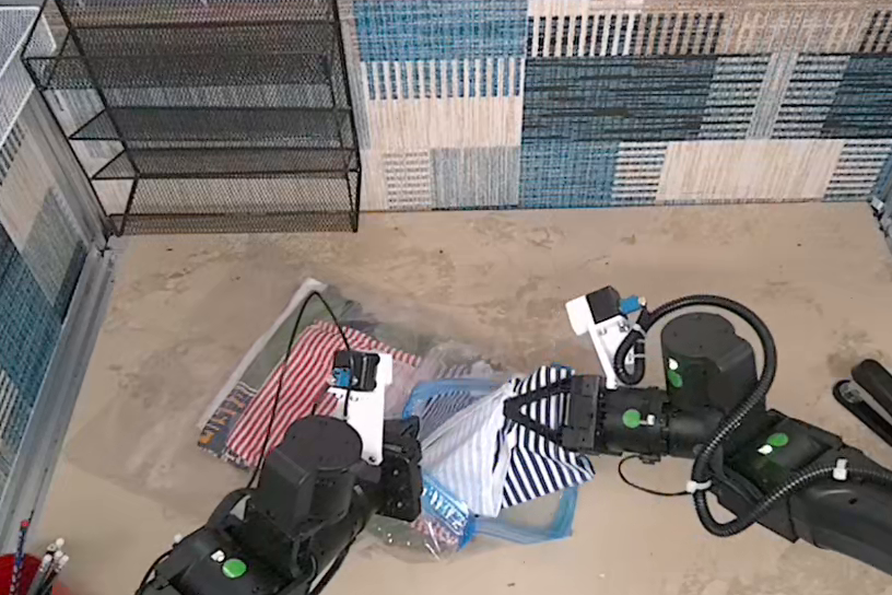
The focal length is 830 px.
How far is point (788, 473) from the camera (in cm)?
59.8
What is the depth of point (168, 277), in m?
1.17
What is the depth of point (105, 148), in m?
1.16
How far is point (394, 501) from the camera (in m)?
0.70
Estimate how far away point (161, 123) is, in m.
1.12
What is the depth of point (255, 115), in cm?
112.4
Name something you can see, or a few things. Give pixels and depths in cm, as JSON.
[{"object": "black stapler", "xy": [869, 393], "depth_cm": 98.9}, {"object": "black wire mesh shelf", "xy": [173, 98], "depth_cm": 110.2}]
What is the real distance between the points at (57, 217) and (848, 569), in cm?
110.7
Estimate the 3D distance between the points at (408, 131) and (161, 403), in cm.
48.8
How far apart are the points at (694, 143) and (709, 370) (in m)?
0.65
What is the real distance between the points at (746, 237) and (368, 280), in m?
0.55
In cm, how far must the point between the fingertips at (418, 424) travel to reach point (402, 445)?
9.9
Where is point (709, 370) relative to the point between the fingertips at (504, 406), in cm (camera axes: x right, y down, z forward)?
14.7, -4.7, -15.0
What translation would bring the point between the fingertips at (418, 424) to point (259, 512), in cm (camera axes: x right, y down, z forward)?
-10.1, 3.1, -19.9
